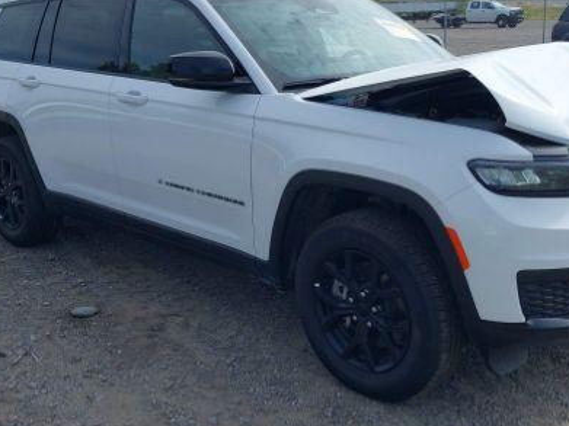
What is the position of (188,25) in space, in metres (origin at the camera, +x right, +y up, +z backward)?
(-0.52, 1.01, -4.15)

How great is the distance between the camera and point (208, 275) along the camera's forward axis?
5.04 m

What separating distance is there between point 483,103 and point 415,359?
1294 mm

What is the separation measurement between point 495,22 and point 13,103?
39.0 meters

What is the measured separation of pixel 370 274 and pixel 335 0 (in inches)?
78.5

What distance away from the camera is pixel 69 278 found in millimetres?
5088

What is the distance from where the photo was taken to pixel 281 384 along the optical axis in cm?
371

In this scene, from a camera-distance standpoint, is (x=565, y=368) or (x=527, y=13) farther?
(x=527, y=13)

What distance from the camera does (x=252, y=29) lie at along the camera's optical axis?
401 cm

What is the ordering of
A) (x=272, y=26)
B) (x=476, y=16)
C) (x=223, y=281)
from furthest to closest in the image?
(x=476, y=16)
(x=223, y=281)
(x=272, y=26)

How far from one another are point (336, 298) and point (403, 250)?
1.63 feet

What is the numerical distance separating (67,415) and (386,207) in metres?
1.68

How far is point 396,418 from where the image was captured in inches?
133

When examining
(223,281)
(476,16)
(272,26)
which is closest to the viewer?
(272,26)

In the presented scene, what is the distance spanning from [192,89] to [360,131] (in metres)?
1.10

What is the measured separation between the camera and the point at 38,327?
14.4 ft

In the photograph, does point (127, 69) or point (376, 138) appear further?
point (127, 69)

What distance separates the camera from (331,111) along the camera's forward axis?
3455 millimetres

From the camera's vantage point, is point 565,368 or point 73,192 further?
point 73,192

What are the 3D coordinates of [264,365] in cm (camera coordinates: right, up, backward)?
(-10, -75, -388)

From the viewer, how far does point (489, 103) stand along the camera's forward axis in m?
3.70

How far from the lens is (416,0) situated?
5100 cm

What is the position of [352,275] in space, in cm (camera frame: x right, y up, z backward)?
(30, -27, -345)
